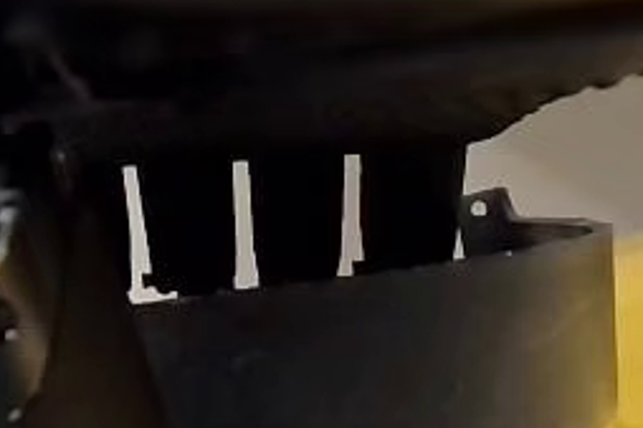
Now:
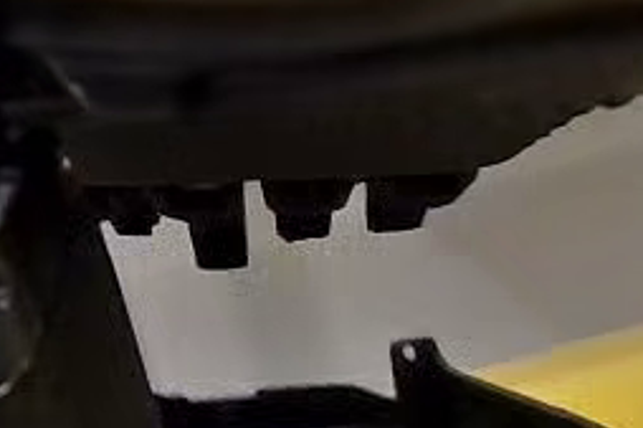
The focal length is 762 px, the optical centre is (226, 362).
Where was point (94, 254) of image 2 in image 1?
on the gripper
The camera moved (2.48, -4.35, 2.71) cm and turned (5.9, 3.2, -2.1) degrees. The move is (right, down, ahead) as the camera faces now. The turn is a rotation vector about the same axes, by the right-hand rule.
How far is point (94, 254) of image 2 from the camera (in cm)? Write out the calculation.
In image 1: it moves with the camera, so can't triangulate
Depth ~ 6.4 cm
